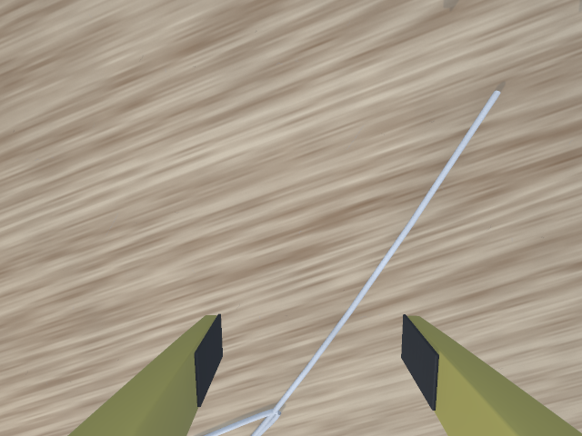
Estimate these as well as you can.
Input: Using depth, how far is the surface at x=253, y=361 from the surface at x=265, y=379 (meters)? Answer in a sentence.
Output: It's about 0.017 m.
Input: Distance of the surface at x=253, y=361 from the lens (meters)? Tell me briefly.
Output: 0.195 m, roughly.
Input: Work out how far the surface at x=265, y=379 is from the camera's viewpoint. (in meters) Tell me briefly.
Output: Looks like 0.196 m.
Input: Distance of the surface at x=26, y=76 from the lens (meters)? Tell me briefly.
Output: Roughly 0.176 m.
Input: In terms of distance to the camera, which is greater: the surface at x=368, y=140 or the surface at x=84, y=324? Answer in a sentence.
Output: The surface at x=84, y=324 is further away.
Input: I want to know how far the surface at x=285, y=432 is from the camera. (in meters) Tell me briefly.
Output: Approximately 0.202 m.
